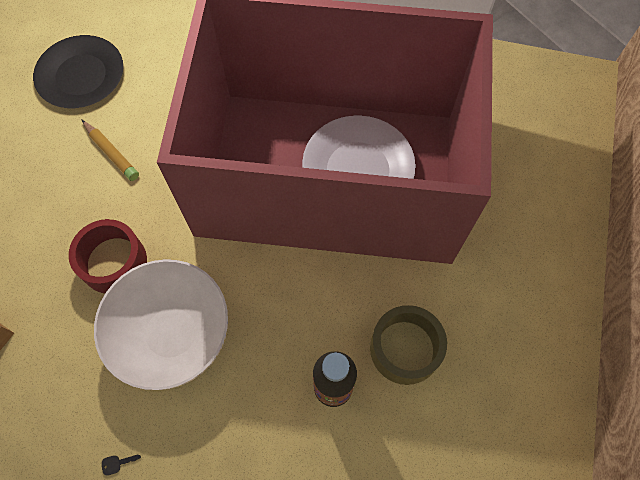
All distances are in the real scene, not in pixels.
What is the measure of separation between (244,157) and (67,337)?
365 millimetres

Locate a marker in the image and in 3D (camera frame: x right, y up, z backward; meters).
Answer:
(111, 152), at (-0.319, 0.134, -0.937)

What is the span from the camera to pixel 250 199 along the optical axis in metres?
0.763

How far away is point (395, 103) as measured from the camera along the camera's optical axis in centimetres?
96.0

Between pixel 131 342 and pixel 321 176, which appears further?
pixel 131 342

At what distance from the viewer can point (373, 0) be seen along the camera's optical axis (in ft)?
7.107

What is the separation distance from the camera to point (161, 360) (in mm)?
829

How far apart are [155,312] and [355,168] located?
363 millimetres

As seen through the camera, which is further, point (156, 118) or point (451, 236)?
point (156, 118)

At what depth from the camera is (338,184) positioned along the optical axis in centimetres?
69.9

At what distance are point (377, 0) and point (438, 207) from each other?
165.5cm

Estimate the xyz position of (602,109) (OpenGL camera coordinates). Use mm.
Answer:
(455, 210, -987)

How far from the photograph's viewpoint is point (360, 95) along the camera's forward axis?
3.120 ft

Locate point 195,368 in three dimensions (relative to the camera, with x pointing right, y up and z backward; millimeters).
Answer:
(-164, -169, -808)

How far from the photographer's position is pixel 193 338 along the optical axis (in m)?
0.842

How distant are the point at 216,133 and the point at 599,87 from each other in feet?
2.051

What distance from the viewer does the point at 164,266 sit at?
83.6 cm
